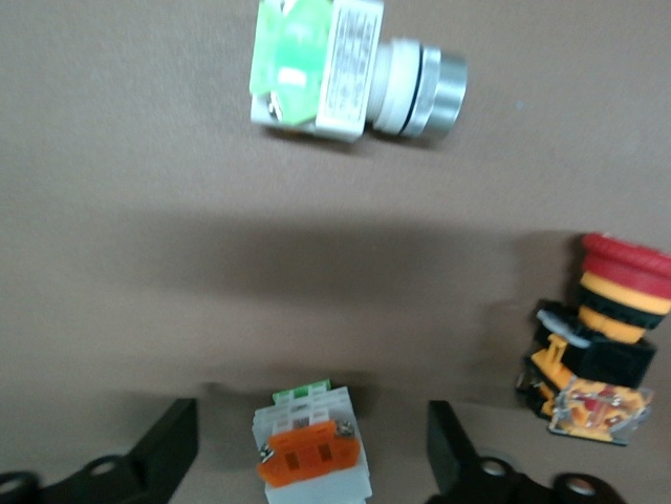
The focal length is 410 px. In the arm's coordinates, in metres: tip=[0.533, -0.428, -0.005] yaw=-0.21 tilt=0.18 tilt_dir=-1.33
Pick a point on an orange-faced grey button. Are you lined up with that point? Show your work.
Orange-faced grey button: pixel (309, 449)
Where the gripper would land: (313, 410)
Gap right in the image ≈ -0.001 m
Gap up in the image ≈ -0.001 m
Image right, in the arm's axes = (cos(yaw), sin(yaw)) = (cos(-0.21), sin(-0.21)) = (0.978, -0.208)
Image up, in the arm's axes = (-sin(yaw), cos(yaw)) = (0.208, 0.978)
Move = gap right · image right + gap up · image up = -0.001 · (0.978, -0.208) + (-0.001) · (0.208, 0.978) = (-0.001, -0.001) m
Target = tip + move = (0.533, -0.428) + (-0.001, -0.001) = (0.532, -0.429) m
Length of the move = √((-0.001)² + (-0.001)²) = 0.001 m
Lined up (within 0.02 m)? 0.001 < 0.02, so yes
